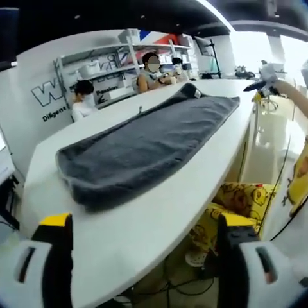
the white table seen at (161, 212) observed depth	0.168 meters
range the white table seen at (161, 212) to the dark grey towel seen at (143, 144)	0.187 meters
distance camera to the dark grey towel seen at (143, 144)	0.323 meters
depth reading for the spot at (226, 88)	0.845 meters
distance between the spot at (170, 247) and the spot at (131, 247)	0.046 meters
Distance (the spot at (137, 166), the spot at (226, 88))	0.984 meters
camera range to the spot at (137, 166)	0.257 meters
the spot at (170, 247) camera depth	0.128 meters
